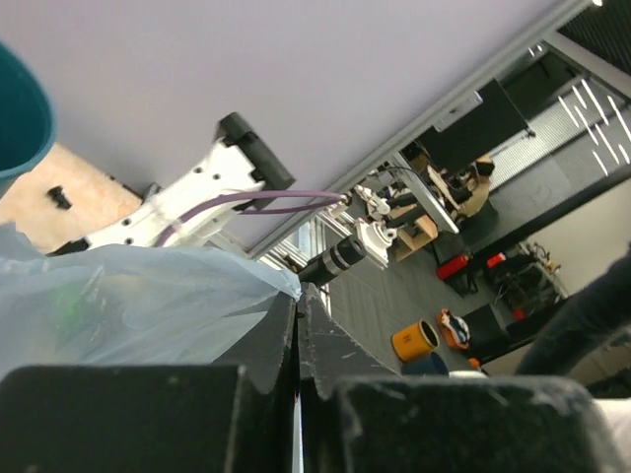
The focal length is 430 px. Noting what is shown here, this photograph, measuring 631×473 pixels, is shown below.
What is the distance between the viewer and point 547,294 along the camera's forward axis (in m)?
4.769

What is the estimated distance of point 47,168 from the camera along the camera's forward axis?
758 millimetres

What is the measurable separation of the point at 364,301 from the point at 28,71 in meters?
3.098

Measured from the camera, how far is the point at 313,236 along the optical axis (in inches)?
53.91

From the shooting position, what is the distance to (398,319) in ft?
12.107

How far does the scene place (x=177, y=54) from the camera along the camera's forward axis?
2.537ft

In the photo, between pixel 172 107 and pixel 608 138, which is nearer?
pixel 172 107

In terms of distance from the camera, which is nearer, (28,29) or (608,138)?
(28,29)

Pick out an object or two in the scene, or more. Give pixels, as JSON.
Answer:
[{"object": "bag", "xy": [71, 315]}]

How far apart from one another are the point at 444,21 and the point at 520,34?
0.140 metres

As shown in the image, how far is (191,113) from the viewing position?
2.789 feet

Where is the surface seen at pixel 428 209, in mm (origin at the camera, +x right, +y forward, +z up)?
(308, 1179, 74)

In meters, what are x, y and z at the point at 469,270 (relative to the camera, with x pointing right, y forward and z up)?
(1.835, 5.145, -0.405)

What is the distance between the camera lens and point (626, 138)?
4306 millimetres

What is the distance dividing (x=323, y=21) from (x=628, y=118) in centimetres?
481.2

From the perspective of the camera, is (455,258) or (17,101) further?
(455,258)

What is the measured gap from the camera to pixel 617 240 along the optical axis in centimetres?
444.2

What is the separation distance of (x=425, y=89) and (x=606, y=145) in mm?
4546
